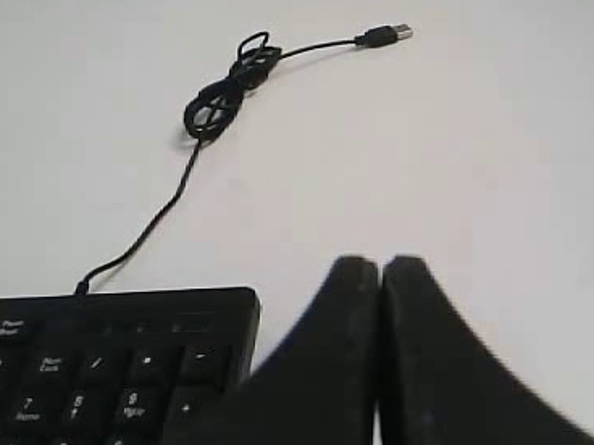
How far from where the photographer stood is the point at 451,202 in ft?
1.29

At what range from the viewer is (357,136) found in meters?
0.45

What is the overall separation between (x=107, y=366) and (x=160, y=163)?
17.1 cm

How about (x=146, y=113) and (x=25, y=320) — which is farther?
(x=146, y=113)

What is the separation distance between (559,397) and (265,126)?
0.24 meters

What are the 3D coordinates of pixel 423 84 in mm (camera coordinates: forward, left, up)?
(482, -78, 85)

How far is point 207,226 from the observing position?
40.6 centimetres

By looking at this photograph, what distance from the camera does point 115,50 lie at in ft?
1.89

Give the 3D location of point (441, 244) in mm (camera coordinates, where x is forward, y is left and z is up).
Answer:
(371, -67, -10)

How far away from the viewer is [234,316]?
0.32 m

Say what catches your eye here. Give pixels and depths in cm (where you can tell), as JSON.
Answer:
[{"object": "keyboard", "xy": [29, 399], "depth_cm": 30.3}, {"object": "cable", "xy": [226, 92]}]

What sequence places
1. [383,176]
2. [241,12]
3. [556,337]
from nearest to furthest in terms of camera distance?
[556,337] < [383,176] < [241,12]

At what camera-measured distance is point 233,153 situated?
453 millimetres

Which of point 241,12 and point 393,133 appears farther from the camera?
point 241,12

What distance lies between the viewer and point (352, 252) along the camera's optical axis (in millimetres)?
376

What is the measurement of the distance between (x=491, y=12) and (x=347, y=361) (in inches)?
19.91

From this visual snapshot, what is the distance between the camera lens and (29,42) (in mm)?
604
